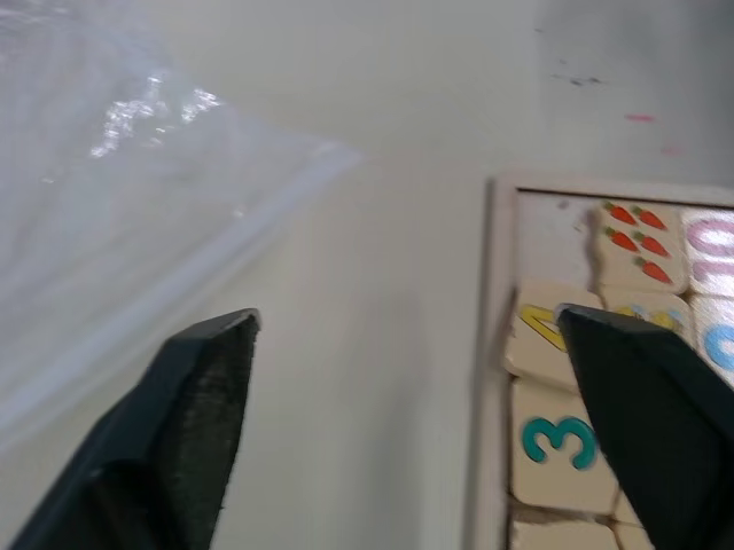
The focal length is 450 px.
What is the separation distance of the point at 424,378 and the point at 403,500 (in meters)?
0.04

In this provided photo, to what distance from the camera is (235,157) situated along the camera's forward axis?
20.1 cm

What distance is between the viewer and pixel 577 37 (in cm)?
21.9

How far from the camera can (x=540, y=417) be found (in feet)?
0.45

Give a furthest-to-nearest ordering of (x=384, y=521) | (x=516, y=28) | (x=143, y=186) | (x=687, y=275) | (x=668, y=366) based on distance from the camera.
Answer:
(x=516, y=28), (x=143, y=186), (x=687, y=275), (x=384, y=521), (x=668, y=366)

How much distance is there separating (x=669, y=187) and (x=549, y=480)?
0.403ft

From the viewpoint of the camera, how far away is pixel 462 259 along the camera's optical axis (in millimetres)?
171

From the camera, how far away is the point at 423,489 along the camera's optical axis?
5.36 inches

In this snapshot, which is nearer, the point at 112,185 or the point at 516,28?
the point at 112,185

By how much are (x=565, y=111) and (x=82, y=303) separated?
21.5 centimetres

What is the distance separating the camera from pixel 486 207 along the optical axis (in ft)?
0.59

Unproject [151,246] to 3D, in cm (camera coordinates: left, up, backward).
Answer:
(8.5, 1.1, -17.8)

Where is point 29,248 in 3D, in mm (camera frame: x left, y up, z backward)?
(136, 11, -180)

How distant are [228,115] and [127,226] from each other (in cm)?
7.2

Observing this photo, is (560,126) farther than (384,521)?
Yes

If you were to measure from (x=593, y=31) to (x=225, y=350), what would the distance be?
0.778ft

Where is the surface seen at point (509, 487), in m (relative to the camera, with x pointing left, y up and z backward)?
(-0.041, -0.061, -0.130)

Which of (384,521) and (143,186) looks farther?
(143,186)

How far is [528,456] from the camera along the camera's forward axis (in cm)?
13.1

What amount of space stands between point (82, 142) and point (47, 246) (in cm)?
5.5

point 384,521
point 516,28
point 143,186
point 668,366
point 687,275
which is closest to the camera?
point 668,366

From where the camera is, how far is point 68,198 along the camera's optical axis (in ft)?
0.62

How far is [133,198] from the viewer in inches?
7.45
